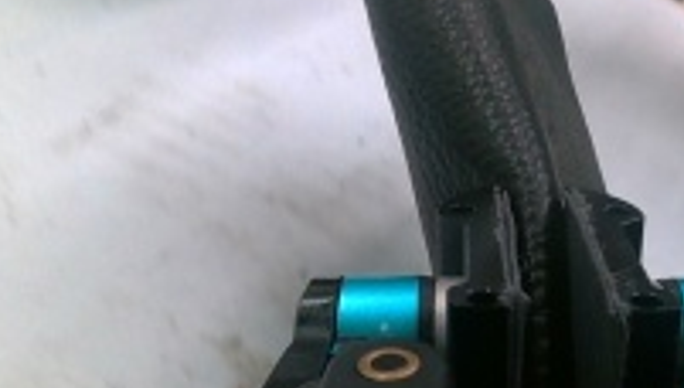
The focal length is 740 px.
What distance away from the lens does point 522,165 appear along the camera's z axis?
0.133 meters

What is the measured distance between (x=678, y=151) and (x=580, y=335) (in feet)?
0.878

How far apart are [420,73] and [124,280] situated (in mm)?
95

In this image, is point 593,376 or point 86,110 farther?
point 86,110

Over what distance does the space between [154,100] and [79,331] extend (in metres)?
0.095

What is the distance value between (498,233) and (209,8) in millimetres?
228

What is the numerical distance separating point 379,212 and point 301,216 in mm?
26

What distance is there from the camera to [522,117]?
0.144 meters

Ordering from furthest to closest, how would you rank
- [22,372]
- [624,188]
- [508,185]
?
1. [624,188]
2. [22,372]
3. [508,185]

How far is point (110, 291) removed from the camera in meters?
0.194

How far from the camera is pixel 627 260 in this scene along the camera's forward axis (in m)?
0.087

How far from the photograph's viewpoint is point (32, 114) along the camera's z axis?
0.772 feet

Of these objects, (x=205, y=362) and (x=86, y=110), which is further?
(x=86, y=110)

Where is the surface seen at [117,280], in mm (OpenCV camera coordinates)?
(-55, 22, 197)

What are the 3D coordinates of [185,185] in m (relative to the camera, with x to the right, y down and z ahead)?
(-0.045, -0.002, 0.228)

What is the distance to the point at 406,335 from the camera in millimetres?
89

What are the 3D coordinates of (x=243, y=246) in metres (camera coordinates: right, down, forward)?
(-0.027, 0.015, 0.215)

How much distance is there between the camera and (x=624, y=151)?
31.2cm

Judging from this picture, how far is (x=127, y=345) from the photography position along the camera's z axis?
0.183 meters

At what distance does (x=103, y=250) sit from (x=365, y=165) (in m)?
0.091

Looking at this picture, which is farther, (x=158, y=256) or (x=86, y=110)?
(x=86, y=110)

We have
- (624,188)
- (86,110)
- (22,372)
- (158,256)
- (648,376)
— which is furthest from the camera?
(624,188)

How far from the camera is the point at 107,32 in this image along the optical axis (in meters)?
0.276
